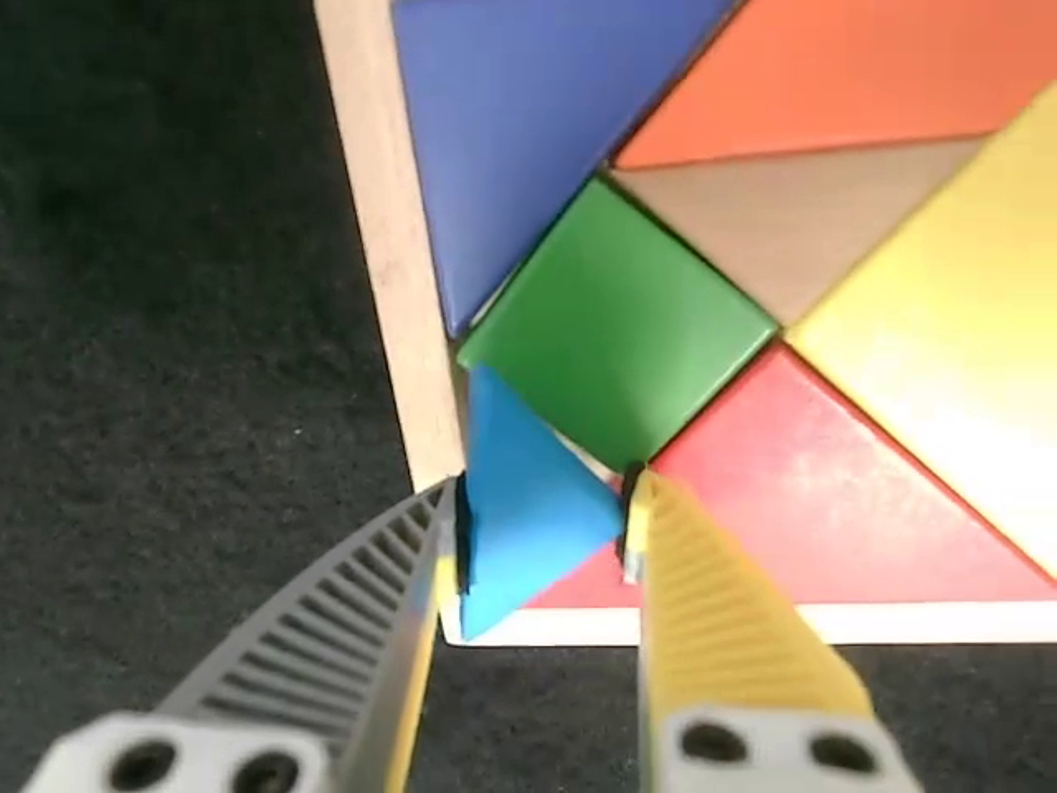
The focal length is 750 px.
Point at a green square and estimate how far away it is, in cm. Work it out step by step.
Position in the image: (620, 321)
Opposite edges: (524, 264), (702, 409)
Size in the image = √((702 − 524)² + (409 − 264)²) = 230 px
Actual size ≈ 3.6 cm
Depth = focal length × actual size / size in the image = 750 × 3.6 / 230 = 11.7 cm
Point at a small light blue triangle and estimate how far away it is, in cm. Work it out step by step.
Position in the image: (521, 522)
Opposite edges: (467, 502), (620, 508)
Size in the image = √((620 − 467)² + (508 − 502)²) = 153 px
Actual size ≈ 2.5 cm
Depth = focal length × actual size / size in the image = 750 × 2.5 / 153 = 12.3 cm
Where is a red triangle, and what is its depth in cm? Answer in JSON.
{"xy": [793, 481], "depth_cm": 12.3}
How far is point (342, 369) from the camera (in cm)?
13.2
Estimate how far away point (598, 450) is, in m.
0.12
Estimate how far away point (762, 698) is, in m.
0.08
